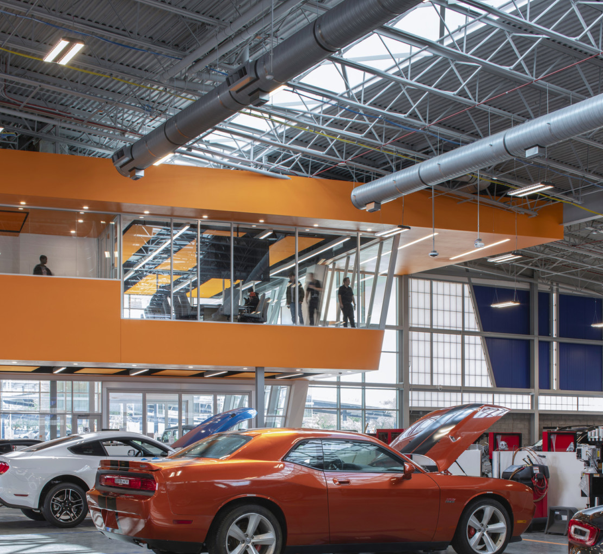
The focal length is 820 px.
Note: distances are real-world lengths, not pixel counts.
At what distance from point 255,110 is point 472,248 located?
987 centimetres

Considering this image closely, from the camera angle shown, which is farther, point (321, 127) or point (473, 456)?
point (321, 127)

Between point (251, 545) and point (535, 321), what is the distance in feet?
114

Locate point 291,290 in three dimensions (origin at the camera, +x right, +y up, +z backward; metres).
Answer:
(-0.27, -0.36, -21.95)

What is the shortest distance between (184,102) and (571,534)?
1609 centimetres

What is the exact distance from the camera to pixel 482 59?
16.2 meters

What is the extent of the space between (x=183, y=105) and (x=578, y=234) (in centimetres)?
1939

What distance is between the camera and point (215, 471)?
7719 mm

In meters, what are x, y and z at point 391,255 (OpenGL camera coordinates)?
(2.56, 0.61, -23.59)

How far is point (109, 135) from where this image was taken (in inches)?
830

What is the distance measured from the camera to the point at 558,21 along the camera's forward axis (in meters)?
15.1

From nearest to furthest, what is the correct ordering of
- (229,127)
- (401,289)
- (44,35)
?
1. (44,35)
2. (229,127)
3. (401,289)

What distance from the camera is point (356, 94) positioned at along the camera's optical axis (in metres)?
19.3

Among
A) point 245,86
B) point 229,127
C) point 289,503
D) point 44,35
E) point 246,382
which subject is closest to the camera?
point 289,503

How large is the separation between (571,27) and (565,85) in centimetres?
276

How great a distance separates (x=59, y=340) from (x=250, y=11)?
8.86 metres

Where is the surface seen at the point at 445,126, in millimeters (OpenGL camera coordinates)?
(3639, 3786, -20832)

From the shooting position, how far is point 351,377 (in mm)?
34734

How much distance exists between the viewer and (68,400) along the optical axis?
76.0 feet

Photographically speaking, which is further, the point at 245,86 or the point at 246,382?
the point at 246,382

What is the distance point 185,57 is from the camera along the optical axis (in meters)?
16.5

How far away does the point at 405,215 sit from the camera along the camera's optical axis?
22.5 metres

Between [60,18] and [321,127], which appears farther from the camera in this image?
[321,127]
